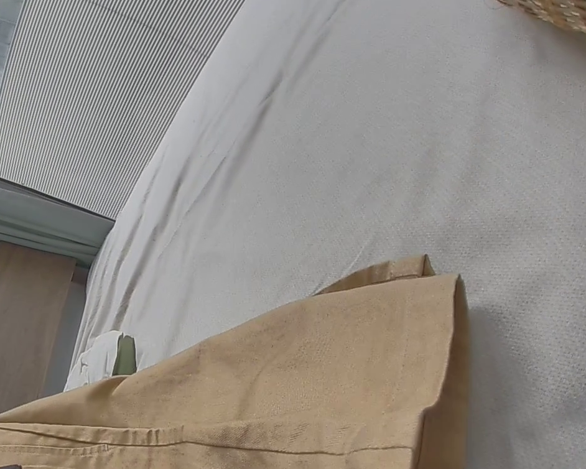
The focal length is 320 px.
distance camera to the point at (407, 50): 11.2 inches
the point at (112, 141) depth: 45.7 inches
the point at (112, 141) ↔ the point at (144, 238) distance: 27.2 inches
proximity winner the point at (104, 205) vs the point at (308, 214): the point at (308, 214)
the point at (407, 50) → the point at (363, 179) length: 5.1 inches
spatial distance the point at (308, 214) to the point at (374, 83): 5.4 inches
